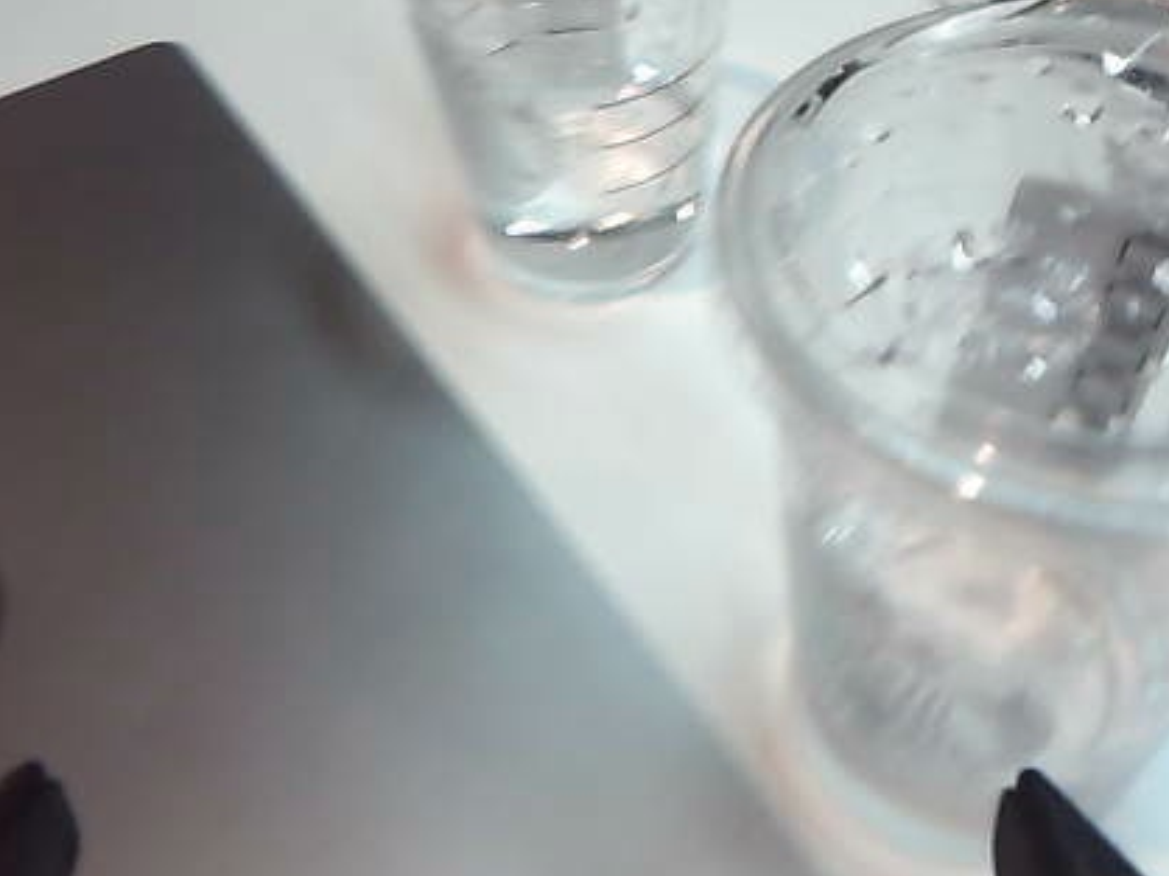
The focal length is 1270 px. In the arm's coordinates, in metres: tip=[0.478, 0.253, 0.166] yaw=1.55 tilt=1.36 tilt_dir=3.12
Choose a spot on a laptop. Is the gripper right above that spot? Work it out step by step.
Laptop: pixel (88, 496)
Spot straight below the gripper: below the image
Offset right in the image ~ -0.111 m
Offset up in the image ~ 0.120 m
Image right, in the arm's axes = (cos(yaw), sin(yaw)) = (cos(1.55), sin(1.55)) = (0.021, 1.000)
Image up, in the arm's axes = (-sin(yaw), cos(yaw)) = (-1.000, 0.021)
Move = offset right * image right + offset up * image up = -0.111 * (0.021, 1.000) + 0.120 * (-1.000, 0.021) = (-0.122, -0.108) m
Goal = tip + move = (0.478, 0.253) + (-0.122, -0.108) = (0.356, 0.145) m
Length of the move = sqrt((-0.122)**2 + (-0.108)**2) = 0.163 m
Lined up (within 0.02 m)? 0.163 >= 0.02, so no
